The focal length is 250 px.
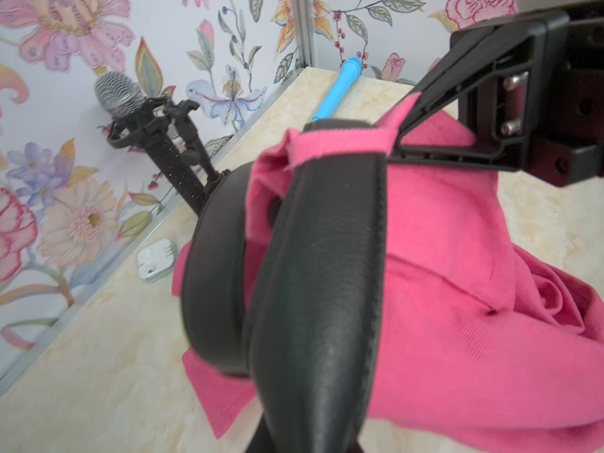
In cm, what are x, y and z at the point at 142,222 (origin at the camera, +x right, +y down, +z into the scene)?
(-30.3, -0.7, 48.6)

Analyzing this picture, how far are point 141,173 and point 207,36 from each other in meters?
0.271

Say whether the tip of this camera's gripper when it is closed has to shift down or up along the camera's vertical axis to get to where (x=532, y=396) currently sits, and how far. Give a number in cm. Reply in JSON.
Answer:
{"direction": "down", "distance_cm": 3.6}

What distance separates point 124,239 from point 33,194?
0.144 metres

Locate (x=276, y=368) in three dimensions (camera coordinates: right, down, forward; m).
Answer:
(-0.006, 0.033, 0.065)

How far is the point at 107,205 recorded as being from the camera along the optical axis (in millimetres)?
424

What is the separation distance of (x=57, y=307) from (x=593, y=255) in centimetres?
79.7

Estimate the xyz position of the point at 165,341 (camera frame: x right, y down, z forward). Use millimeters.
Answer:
(-190, 150, 360)

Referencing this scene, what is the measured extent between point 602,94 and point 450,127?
53 mm

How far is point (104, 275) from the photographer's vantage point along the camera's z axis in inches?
17.10

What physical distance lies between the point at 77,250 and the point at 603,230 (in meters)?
0.790

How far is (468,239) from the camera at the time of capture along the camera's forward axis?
13.4 centimetres

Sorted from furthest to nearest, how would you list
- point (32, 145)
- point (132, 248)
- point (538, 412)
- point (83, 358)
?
point (132, 248), point (83, 358), point (32, 145), point (538, 412)

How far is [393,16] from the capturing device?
0.569 meters

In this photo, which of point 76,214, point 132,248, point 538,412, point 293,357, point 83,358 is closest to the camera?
point 293,357

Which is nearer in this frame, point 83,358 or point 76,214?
point 83,358

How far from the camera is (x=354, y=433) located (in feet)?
0.195

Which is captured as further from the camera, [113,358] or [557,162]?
[113,358]

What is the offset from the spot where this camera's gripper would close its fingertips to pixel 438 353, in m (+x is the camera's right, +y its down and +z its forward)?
(0.061, 0.005, 0.020)

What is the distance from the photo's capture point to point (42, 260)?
1.227ft

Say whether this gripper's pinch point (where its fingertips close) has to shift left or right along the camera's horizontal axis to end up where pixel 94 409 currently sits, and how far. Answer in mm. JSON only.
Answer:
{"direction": "left", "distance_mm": 263}

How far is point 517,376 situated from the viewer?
5.15 inches

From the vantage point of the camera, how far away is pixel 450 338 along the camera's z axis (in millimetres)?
119

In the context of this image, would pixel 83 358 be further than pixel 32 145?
Yes

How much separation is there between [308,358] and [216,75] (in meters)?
0.586

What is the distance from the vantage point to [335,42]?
26.74 inches

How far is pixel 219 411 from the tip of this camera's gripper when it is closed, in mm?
248
